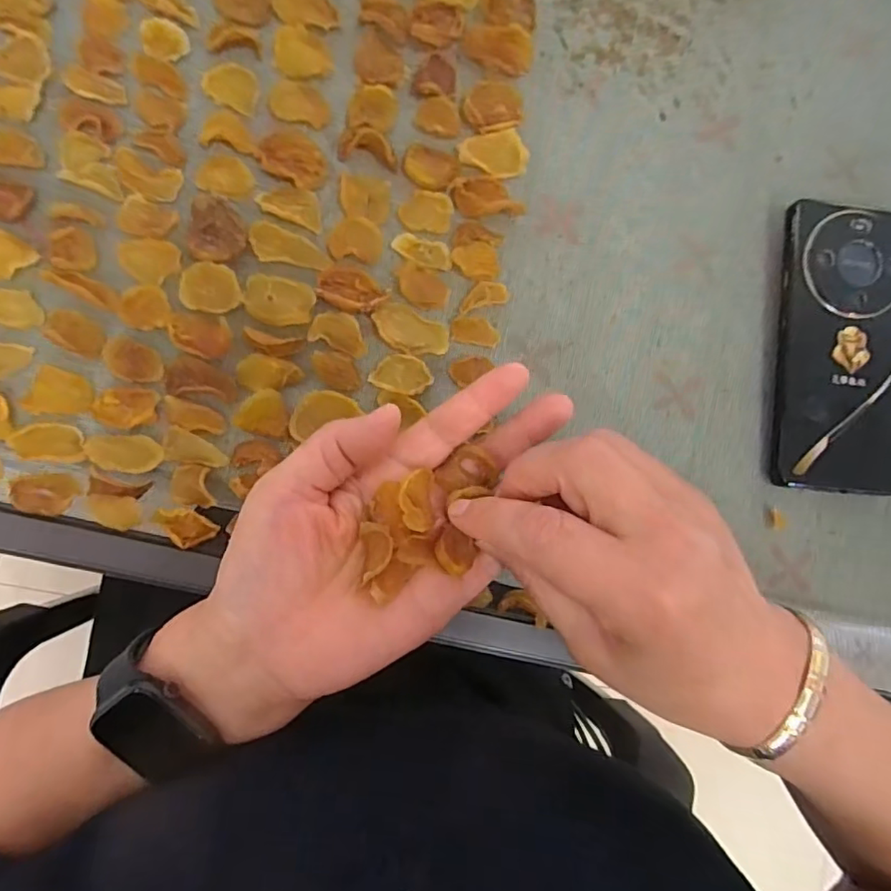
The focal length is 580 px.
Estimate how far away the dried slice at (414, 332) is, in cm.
30.4
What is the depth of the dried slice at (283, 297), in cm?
29.3
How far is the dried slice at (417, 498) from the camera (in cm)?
23.4
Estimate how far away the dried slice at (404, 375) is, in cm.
30.2
